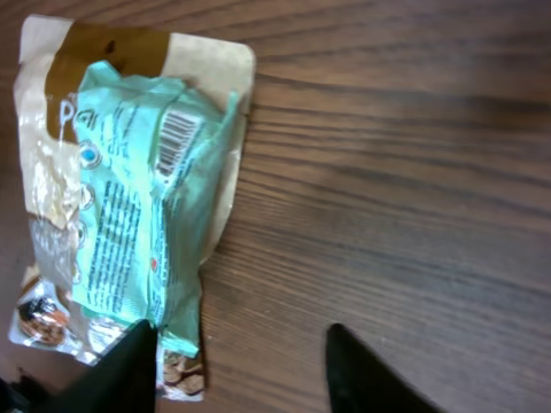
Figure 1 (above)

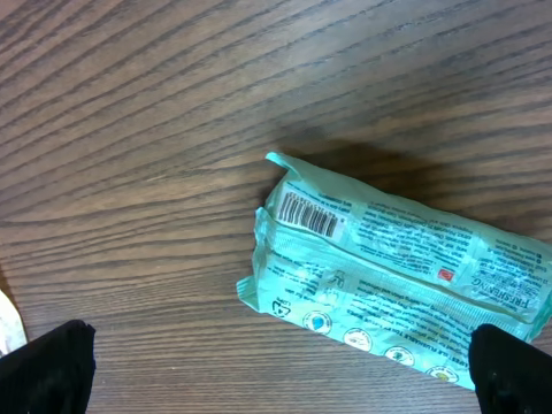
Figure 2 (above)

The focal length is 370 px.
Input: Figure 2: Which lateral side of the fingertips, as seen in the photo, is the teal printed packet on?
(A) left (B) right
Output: B
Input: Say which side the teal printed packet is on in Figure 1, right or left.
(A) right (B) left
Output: B
